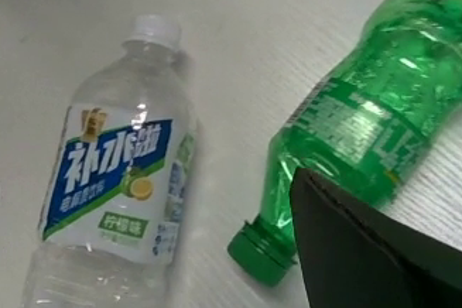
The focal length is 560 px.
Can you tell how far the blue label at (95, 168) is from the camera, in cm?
~27.2 centimetres
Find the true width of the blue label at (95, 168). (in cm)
~3.1 centimetres
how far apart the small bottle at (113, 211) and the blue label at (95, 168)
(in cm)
~2.3 centimetres
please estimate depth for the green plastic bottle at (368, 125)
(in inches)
~9.6 inches
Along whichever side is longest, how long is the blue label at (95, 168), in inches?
~2.7 inches
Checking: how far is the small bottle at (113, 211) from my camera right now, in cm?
~26.4 centimetres
